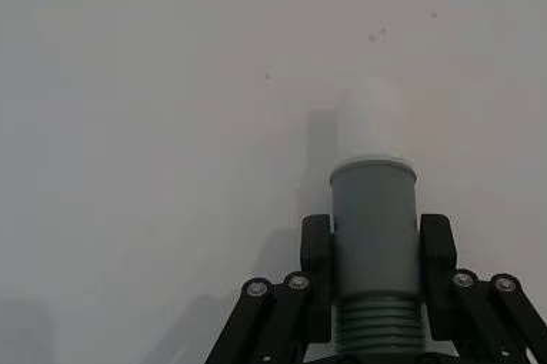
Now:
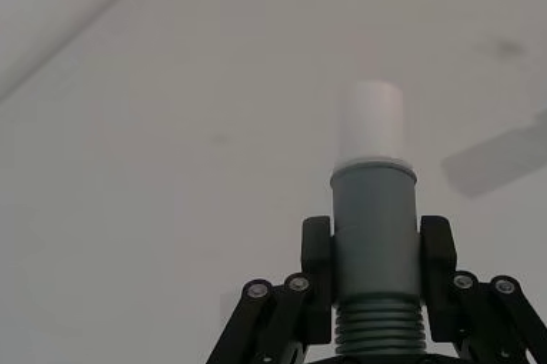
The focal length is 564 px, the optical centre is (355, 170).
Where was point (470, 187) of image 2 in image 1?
out of view
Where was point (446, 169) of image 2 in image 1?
out of view
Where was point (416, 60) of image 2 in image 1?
out of view
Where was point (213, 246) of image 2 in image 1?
[221, 55]
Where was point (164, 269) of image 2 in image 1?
[145, 68]
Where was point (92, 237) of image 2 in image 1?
out of view
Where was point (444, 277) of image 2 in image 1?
on the gripper
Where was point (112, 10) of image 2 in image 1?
out of view
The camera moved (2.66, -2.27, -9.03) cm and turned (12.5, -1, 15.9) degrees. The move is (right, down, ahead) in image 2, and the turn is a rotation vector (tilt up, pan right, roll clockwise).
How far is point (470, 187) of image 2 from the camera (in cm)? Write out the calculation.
Same point in image 1: out of view, so can't triangulate
Depth by eye ~ 31.4 cm
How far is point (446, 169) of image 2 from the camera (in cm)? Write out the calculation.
Same point in image 1: out of view, so can't triangulate
Depth by eye ~ 32.4 cm
